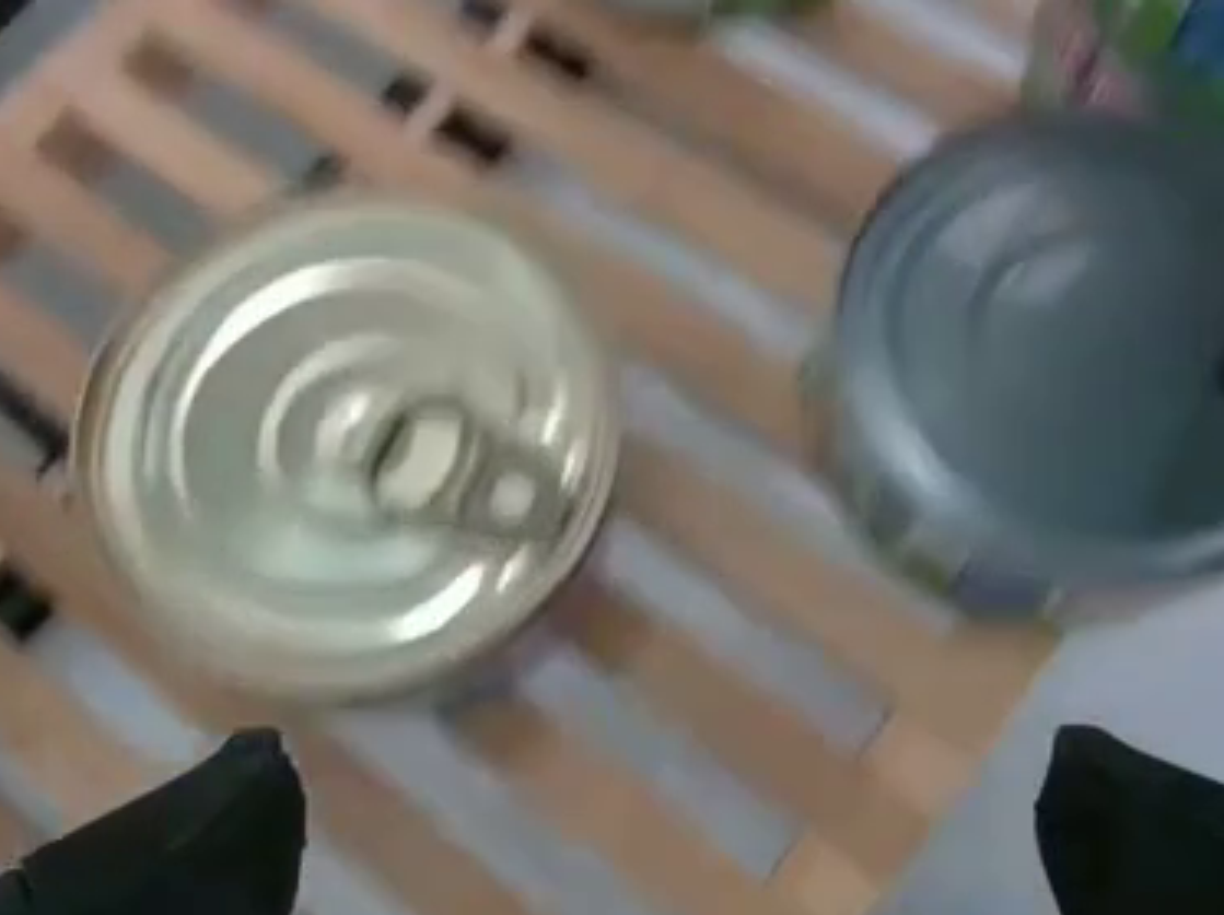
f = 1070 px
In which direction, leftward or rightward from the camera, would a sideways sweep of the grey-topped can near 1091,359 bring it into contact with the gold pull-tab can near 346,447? Leftward.
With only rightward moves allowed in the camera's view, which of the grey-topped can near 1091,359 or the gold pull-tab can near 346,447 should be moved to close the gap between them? The gold pull-tab can.
